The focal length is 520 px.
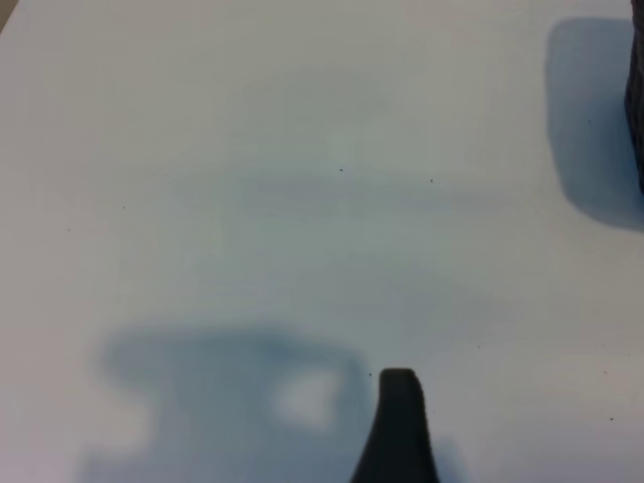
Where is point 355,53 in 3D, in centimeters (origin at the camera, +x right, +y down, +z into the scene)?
(1.8, -11.7, 34.9)

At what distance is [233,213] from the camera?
28.9cm

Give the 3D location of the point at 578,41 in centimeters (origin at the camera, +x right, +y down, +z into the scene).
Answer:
(16.9, -12.6, 35.5)

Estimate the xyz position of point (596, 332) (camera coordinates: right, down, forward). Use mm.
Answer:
(130, 51, 255)

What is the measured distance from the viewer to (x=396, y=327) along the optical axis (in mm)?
256

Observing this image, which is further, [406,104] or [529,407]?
[406,104]

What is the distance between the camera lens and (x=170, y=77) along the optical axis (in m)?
0.339

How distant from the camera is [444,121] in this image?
320mm

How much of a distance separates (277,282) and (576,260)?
156 mm

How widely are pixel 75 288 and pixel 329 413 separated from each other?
14.3 cm

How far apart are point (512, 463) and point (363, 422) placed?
0.066 m

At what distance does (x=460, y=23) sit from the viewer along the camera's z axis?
363 mm

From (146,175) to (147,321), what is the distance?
0.293 feet

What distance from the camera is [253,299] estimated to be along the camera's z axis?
26.4cm

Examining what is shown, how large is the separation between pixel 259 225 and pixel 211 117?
8.5cm

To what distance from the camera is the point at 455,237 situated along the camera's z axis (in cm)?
28.0

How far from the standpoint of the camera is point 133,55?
348 mm

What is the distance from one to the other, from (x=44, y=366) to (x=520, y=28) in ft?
1.160

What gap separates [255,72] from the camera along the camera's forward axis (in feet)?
1.118

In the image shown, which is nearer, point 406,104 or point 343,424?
point 343,424
